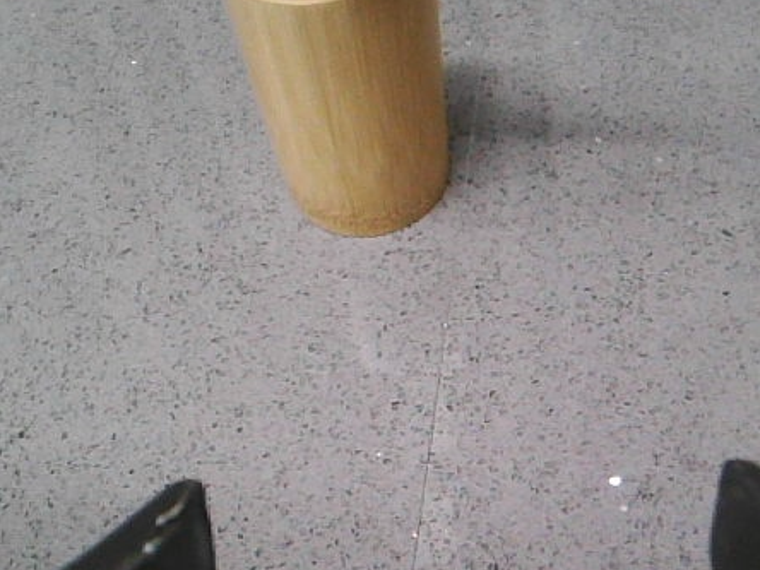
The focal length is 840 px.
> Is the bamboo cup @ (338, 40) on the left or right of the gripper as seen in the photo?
Left.
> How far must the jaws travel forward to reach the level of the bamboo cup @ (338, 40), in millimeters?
208 millimeters.
